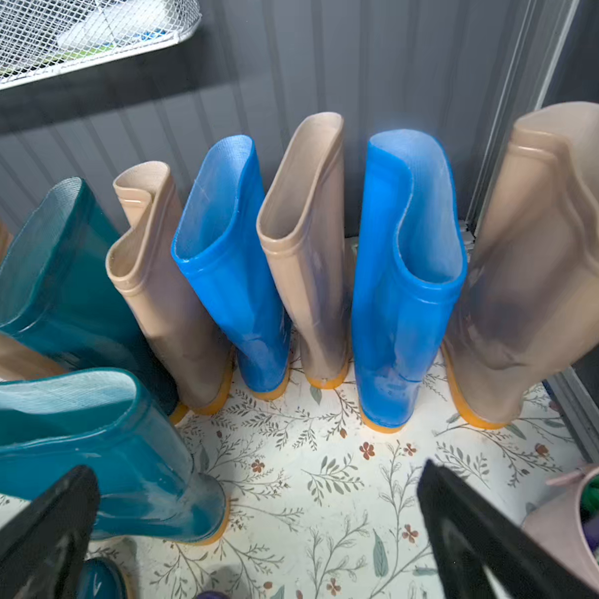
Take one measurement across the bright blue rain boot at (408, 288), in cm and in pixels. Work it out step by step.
True span ≈ 27.4 cm
Edge pixels: (395, 430), (424, 133)
Span in the image = sqrt((424 - 395)^2 + (430 - 133)^2) = 298 px
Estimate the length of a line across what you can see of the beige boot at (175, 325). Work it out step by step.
True span ≈ 28.5 cm
Edge pixels: (122, 173), (206, 414)
Span in the image = sqrt((206 - 122)^2 + (414 - 173)^2) = 255 px
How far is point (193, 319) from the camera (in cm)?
33.5
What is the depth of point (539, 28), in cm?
39.5
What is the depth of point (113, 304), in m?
0.318
